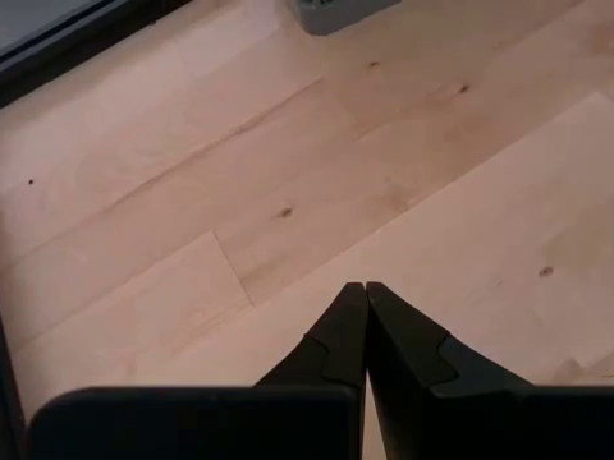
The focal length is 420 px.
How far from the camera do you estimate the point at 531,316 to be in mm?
165

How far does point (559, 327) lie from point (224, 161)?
0.580ft

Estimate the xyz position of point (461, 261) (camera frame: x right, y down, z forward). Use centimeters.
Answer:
(6.8, 1.4, 18.0)

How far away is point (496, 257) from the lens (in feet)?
0.583

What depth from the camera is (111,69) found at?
0.271 metres

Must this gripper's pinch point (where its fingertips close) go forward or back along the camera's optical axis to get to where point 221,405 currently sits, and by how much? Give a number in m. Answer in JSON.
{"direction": "back", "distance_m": 0.074}

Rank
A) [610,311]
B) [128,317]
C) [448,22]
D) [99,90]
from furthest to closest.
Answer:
[99,90], [448,22], [128,317], [610,311]

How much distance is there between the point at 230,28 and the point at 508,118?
177mm

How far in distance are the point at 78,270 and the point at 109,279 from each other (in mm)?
19

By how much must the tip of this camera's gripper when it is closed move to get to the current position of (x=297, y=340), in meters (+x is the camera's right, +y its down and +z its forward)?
(-0.019, 0.028, 0.072)

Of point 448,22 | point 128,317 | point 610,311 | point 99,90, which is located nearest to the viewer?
point 610,311

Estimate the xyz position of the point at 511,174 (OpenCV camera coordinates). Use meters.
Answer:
(0.096, -0.026, 0.191)

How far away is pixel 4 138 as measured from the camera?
26.4 cm

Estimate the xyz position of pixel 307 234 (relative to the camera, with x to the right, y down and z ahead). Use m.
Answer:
(0.000, 0.002, 0.200)

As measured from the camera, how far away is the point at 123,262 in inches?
8.38

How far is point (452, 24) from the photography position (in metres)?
0.233

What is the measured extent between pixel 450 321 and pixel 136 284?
0.489ft

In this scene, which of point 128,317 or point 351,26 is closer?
point 128,317

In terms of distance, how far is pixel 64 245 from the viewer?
224 millimetres

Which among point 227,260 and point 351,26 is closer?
point 227,260

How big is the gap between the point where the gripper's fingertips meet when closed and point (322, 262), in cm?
8.4

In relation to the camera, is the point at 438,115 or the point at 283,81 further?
the point at 283,81

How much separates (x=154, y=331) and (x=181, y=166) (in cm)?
8.9

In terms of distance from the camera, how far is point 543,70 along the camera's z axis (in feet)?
0.688

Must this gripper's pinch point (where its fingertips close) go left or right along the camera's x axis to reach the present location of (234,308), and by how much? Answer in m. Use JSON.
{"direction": "left", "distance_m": 0.048}

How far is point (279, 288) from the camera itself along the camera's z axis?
7.54 inches

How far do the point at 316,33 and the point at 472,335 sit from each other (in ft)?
0.624
